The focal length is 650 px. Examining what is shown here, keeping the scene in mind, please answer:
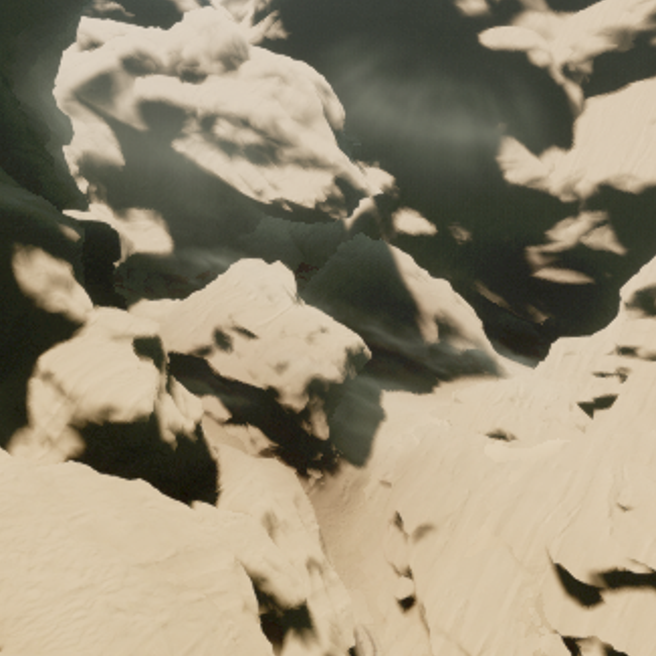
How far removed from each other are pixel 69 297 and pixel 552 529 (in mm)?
29590

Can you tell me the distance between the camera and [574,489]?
137 ft

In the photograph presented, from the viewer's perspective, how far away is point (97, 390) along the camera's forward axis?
29.6m

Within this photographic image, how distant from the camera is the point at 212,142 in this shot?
69.9 m

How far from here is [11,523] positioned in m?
20.8

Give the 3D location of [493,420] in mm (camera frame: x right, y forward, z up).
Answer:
(12430, 50507, -6826)

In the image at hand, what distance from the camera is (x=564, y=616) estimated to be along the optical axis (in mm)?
35294

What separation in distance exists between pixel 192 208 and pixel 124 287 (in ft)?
43.2

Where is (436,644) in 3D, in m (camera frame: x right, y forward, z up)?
(5.68, 36.18, -16.68)

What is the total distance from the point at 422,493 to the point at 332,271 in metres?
38.2

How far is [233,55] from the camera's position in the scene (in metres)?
76.3

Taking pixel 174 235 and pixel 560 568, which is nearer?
pixel 560 568

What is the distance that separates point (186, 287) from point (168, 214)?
864 centimetres

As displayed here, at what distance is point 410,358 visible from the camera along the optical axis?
226 ft

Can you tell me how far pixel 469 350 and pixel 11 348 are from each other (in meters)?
52.0

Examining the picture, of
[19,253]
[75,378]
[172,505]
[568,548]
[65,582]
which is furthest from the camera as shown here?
[568,548]

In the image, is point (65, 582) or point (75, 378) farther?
point (75, 378)

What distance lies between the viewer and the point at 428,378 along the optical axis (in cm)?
6705

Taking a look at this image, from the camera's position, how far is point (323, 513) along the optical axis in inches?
1776

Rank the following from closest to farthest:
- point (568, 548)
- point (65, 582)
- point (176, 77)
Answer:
point (65, 582), point (568, 548), point (176, 77)

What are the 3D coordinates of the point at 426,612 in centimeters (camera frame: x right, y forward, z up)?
(537, 3755, -1560)

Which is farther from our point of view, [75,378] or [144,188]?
[144,188]

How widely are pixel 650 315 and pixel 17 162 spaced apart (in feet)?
162
